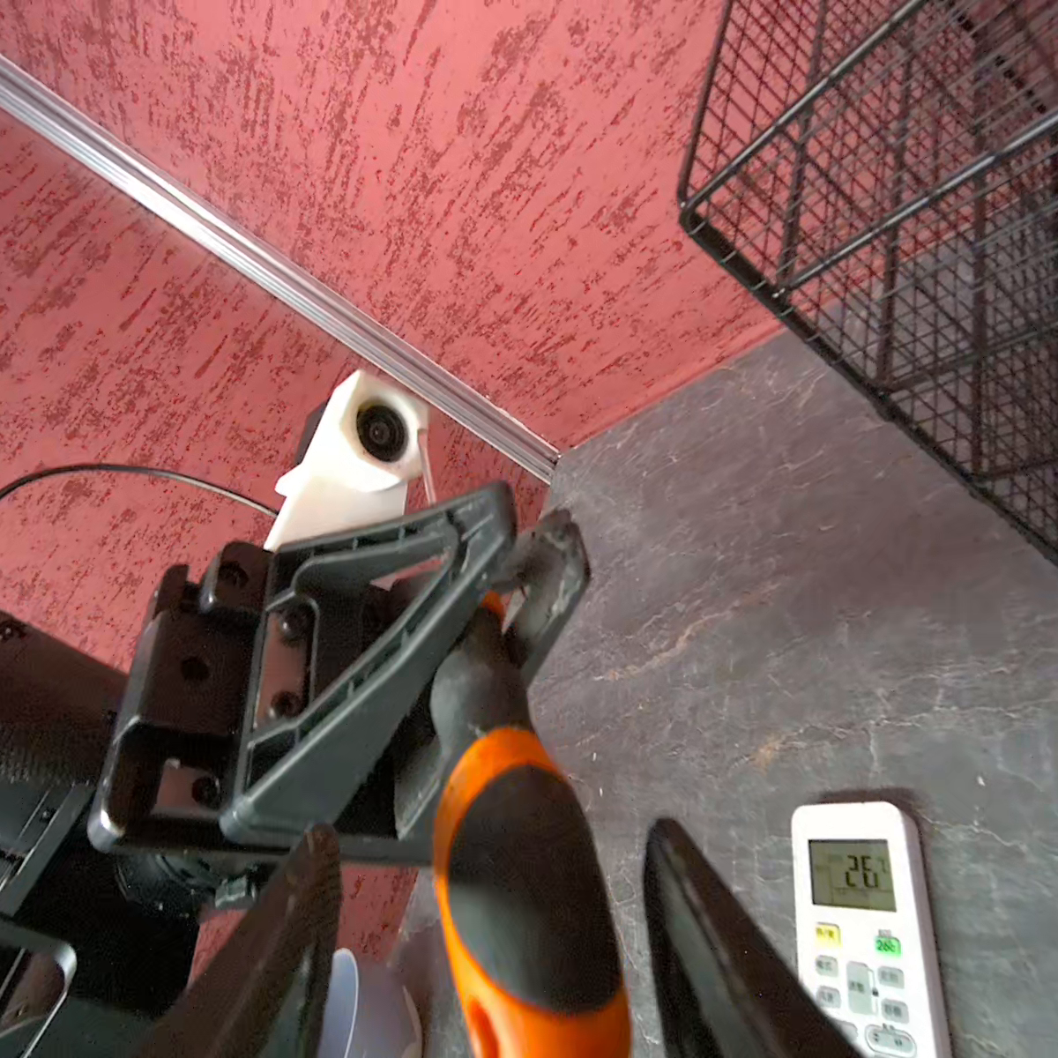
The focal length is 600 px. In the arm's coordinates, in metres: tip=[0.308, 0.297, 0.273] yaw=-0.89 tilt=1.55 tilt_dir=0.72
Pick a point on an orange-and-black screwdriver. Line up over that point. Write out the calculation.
Orange-and-black screwdriver: pixel (520, 883)
Where the gripper would land: (477, 854)
Gap right in the picture ≈ 0.009 m
Gap up in the picture ≈ -0.008 m
Picture right, in the arm's axes = (cos(yaw), sin(yaw)) = (cos(-0.89), sin(-0.89)) = (0.629, -0.777)
Picture up, in the arm's axes = (-sin(yaw), cos(yaw)) = (0.777, 0.629)
Move = gap right * picture right + gap up * picture up = 0.009 * (0.629, -0.777) + (-0.008) * (0.777, 0.629) = (-0.001, -0.012) m
Goal = tip + move = (0.308, 0.297) + (-0.001, -0.012) = (0.307, 0.285) m
Length of the move = sqrt((-0.001)^2 + (-0.012)^2) = 0.012 m
Lined up before the move (within 0.02 m)? 0.012 < 0.02, so yes
